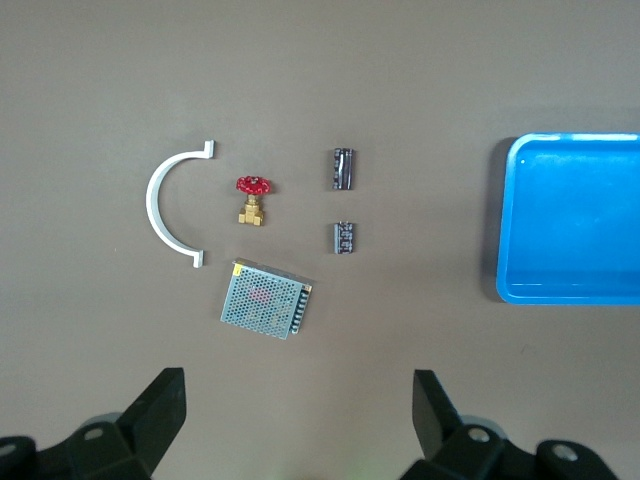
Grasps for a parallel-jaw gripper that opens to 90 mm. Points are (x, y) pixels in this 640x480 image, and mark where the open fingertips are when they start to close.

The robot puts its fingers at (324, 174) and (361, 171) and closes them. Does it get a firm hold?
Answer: Yes

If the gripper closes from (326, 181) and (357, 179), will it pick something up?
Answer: Yes

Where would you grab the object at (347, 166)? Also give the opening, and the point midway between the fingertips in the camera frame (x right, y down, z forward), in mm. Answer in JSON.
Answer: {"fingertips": [[328, 168], [357, 169]], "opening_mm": 45, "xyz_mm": [30, -117, 601]}

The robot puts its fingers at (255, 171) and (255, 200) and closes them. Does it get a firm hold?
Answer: Yes

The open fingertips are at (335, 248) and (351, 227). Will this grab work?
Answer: No

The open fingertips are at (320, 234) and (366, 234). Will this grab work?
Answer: Yes

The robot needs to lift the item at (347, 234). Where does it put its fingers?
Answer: [[328, 236], [358, 236]]

